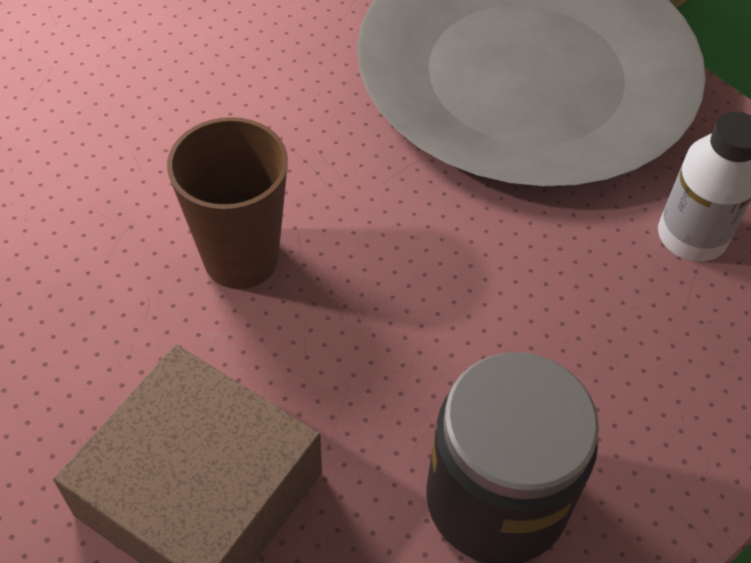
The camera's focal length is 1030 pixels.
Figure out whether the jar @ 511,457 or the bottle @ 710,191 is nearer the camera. The jar
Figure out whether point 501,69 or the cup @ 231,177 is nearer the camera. The cup @ 231,177
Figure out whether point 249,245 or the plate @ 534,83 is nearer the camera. Point 249,245
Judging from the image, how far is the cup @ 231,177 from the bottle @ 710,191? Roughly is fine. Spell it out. Thirty centimetres
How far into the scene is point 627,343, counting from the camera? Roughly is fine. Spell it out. Sixty-six centimetres
